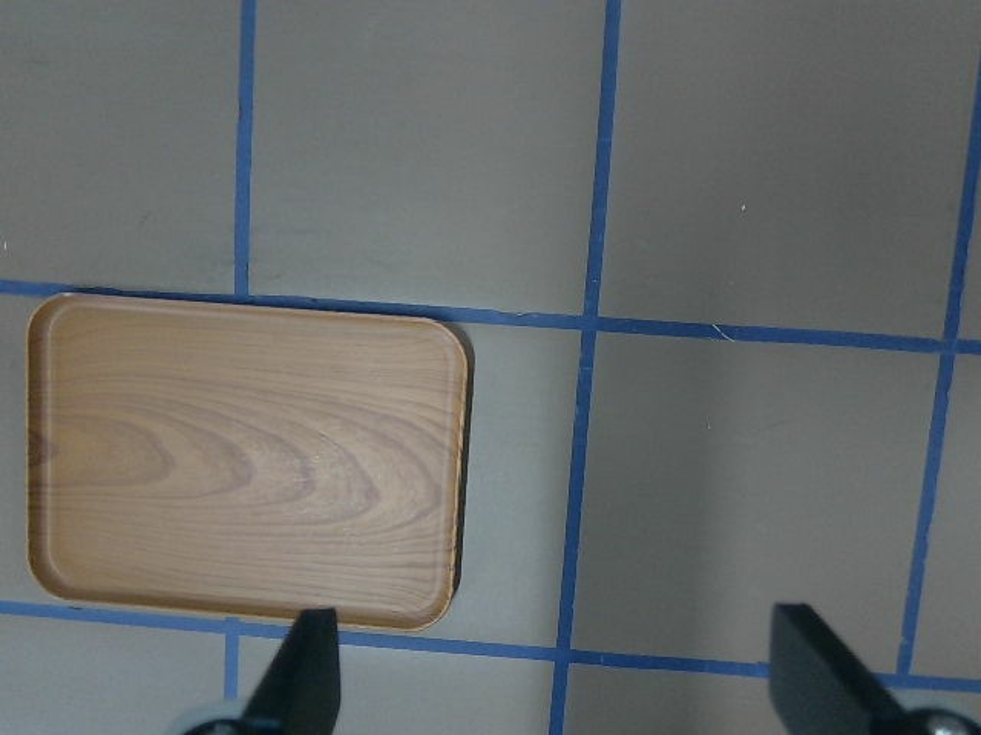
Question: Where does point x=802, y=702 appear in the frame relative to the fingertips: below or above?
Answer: In the frame, point x=802, y=702 is below the fingertips.

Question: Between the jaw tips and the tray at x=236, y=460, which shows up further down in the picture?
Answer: In the picture, the jaw tips appear further down.

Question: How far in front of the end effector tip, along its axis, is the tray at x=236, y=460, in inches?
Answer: Something like 13.5 in.

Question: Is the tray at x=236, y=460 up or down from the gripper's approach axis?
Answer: Go down.

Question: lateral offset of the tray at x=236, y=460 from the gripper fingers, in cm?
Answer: Just about 19.9 cm to the left.

